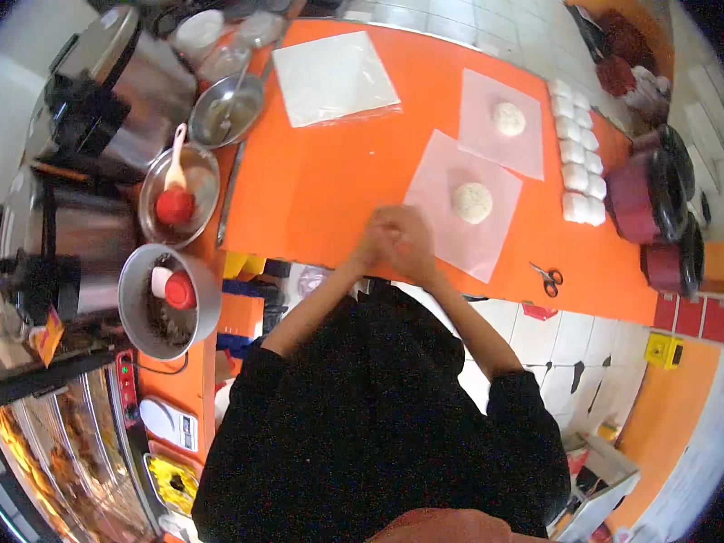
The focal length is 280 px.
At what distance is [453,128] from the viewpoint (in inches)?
21.80

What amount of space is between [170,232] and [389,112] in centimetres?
56.2

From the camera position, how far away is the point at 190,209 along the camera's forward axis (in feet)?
1.760

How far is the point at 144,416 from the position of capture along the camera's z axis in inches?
20.57

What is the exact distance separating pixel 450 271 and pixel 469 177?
0.218 m

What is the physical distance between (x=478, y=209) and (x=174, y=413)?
862mm

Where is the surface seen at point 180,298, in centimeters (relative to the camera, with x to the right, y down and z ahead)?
(-37.6, 5.7, 48.9)

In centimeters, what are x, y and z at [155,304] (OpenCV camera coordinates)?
(-50.0, 8.1, 53.5)

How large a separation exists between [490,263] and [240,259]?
999 mm

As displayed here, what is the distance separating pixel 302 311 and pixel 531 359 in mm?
1700

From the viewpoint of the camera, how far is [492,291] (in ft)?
1.826

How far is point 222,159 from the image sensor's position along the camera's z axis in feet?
1.765

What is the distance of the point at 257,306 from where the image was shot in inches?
41.89

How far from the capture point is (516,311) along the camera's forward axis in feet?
4.671

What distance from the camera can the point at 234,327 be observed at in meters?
1.041

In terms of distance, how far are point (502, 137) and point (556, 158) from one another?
17.7 centimetres

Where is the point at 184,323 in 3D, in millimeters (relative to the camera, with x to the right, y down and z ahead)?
(-435, 131, 576)

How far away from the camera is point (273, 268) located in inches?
48.39
